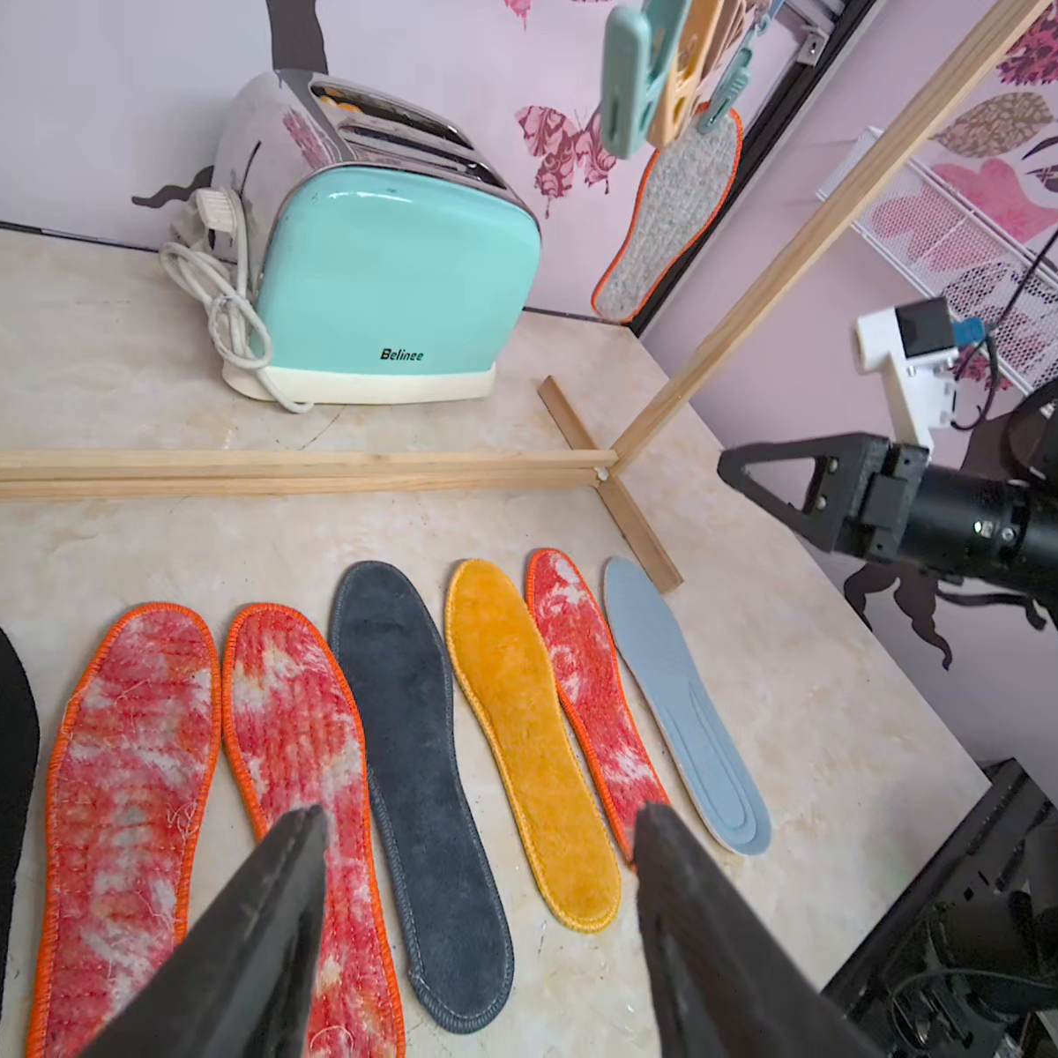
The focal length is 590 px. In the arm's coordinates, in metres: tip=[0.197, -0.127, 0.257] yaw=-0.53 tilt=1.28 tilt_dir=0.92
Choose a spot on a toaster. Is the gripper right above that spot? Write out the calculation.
Toaster: pixel (389, 240)
Going straight down, the gripper lands at: (245, 1029)
Gap right in the image: about -0.026 m (measured parallel to the ground, though from here the point appears right of the landing spot)
Gap up in the image: about 0.402 m
Image right, in the arm's axes = (cos(yaw), sin(yaw)) = (cos(-0.53), sin(-0.53)) = (0.863, -0.506)
Image up, in the arm's axes = (-sin(yaw), cos(yaw)) = (0.506, 0.863)
Move = gap right * image right + gap up * image up = -0.026 * (0.863, -0.506) + 0.402 * (0.506, 0.863) = (0.181, 0.360) m
Target = tip + move = (0.197, -0.127) + (0.181, 0.360) = (0.378, 0.233) m
Distance to move = sqrt(0.181^2 + 0.360^2) = 0.403 m
Lined up (within 0.02 m)? 0.403 >= 0.02, so no
